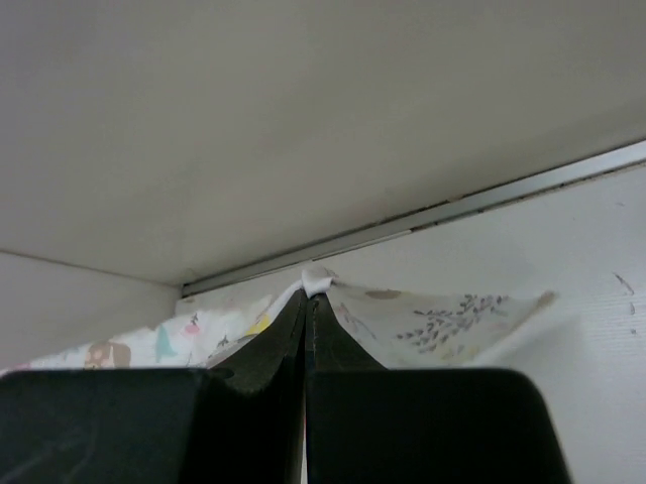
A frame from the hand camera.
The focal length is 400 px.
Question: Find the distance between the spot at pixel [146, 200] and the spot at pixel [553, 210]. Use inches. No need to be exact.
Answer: I'd say 21 in.

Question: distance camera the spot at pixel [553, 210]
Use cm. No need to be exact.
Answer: I'd say 47 cm.

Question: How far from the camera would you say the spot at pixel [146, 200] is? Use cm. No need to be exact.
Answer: The camera is 56 cm from the spot at pixel [146, 200].

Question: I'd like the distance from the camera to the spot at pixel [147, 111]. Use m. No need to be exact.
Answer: It's about 0.40 m away.

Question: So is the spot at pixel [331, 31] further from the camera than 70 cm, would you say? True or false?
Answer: false

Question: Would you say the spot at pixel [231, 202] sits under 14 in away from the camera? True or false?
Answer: false

